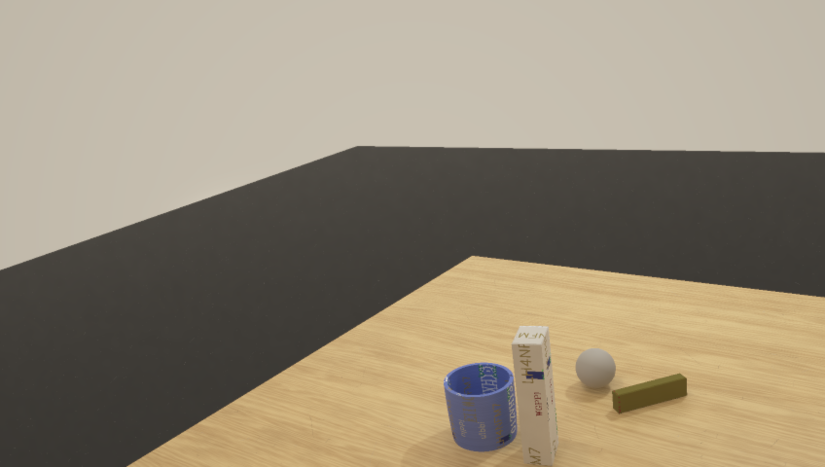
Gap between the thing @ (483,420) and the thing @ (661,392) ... 9 cm
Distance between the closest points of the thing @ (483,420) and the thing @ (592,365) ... 8 cm
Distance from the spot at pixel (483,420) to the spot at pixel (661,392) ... 18 cm
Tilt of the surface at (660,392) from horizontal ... 90°
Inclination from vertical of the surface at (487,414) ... 1°
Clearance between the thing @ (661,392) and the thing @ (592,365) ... 3 cm
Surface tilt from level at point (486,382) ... 89°
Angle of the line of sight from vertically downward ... 73°
